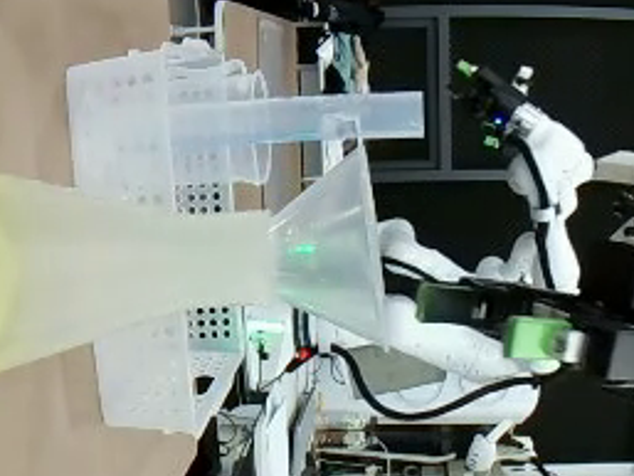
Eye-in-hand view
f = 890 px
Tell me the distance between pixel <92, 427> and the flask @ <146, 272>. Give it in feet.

Roughly 0.8 ft.

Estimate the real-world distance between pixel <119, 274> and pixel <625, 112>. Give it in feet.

Straight line: 14.2 ft.

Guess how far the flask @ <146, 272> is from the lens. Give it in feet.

1.4 ft, roughly.

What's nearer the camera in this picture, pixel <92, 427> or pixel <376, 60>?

Pixel <92, 427> is closest.

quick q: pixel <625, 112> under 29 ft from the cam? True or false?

True

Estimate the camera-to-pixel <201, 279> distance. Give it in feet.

Looks like 1.4 ft.

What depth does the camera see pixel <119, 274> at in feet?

Maybe 1.4 ft.

